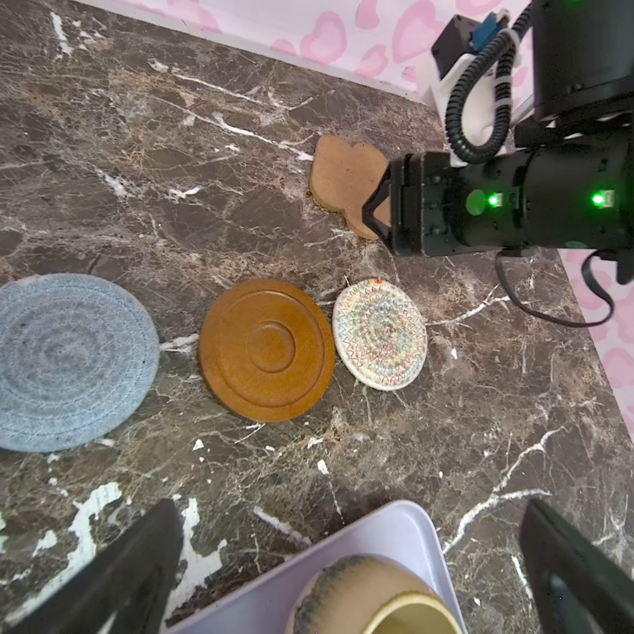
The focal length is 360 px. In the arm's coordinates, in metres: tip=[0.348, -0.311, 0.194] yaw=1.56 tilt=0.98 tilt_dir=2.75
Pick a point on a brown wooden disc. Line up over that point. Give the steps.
Brown wooden disc: pixel (267, 353)
Where the gripper would land: (214, 499)
Error right in the picture ≈ 0.025 m
Error up in the picture ≈ 0.097 m
Picture right, in the arm's axes = (cos(yaw), sin(yaw)) = (cos(1.56), sin(1.56)) = (0.011, 1.000)
Picture up, in the arm's axes = (-sin(yaw), cos(yaw)) = (-1.000, 0.011)
Move = error right · picture right + error up · picture up = 0.025 · (0.011, 1.000) + 0.097 · (-1.000, 0.011) = (-0.097, 0.026) m
Goal = tip + move = (0.348, -0.311) + (-0.097, 0.026) = (0.251, -0.285) m
Length of the move = √((-0.097)² + 0.026²) = 0.100 m
Lined up to begin with (within 0.02 m)? 0.100 ≥ 0.02, so no
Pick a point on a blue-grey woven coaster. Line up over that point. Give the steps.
Blue-grey woven coaster: pixel (45, 362)
Where the gripper would land: (214, 499)
Error right in the picture ≈ -0.110 m
Error up in the picture ≈ 0.073 m
Picture right, in the arm's axes = (cos(yaw), sin(yaw)) = (cos(1.56), sin(1.56)) = (0.011, 1.000)
Picture up, in the arm's axes = (-sin(yaw), cos(yaw)) = (-1.000, 0.011)
Move = error right · picture right + error up · picture up = -0.110 · (0.011, 1.000) + 0.073 · (-1.000, 0.011) = (-0.074, -0.109) m
Goal = tip + move = (0.348, -0.311) + (-0.074, -0.109) = (0.274, -0.420) m
Length of the move = √((-0.074)² + (-0.109)²) = 0.132 m
Lined up to begin with (within 0.02 m)? 0.132 ≥ 0.02, so no
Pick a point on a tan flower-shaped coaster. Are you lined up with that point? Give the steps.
Tan flower-shaped coaster: pixel (348, 170)
Where the gripper would land: (214, 499)
Error right in the picture ≈ 0.097 m
Error up in the picture ≈ 0.302 m
Picture right, in the arm's axes = (cos(yaw), sin(yaw)) = (cos(1.56), sin(1.56)) = (0.011, 1.000)
Picture up, in the arm's axes = (-sin(yaw), cos(yaw)) = (-1.000, 0.011)
Move = error right · picture right + error up · picture up = 0.097 · (0.011, 1.000) + 0.302 · (-1.000, 0.011) = (-0.301, 0.100) m
Goal = tip + move = (0.348, -0.311) + (-0.301, 0.100) = (0.047, -0.211) m
Length of the move = √((-0.301)² + 0.100²) = 0.317 m
Lined up (within 0.02 m)? 0.317 ≥ 0.02, so no
